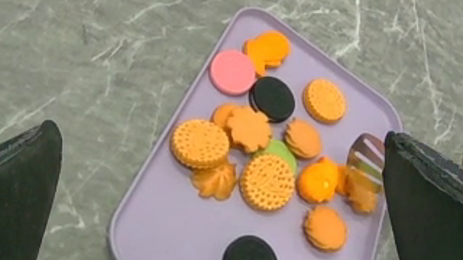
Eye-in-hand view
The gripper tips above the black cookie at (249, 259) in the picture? Yes.
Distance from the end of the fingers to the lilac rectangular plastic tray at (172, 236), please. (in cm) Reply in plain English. The fingertips are 31.0 centimetres from the lilac rectangular plastic tray at (172, 236).
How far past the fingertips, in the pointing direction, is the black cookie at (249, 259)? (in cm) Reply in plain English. The black cookie at (249, 259): 9.0 centimetres.
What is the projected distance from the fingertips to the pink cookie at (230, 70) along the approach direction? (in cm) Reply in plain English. Around 26.2 centimetres to go.
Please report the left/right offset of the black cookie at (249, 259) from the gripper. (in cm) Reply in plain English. Roughly 1.0 centimetres right.
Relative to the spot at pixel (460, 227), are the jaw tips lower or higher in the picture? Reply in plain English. In the picture, the jaw tips appear higher than the spot at pixel (460, 227).
